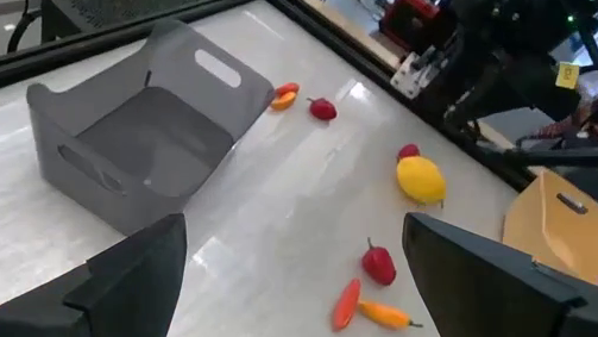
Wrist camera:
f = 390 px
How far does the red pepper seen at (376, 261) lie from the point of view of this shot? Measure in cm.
38.6 centimeters
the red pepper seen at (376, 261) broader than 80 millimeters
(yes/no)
no
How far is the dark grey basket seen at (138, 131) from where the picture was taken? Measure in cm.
38.7 centimeters
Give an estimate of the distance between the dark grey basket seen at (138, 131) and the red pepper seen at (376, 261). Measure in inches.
10.7 inches
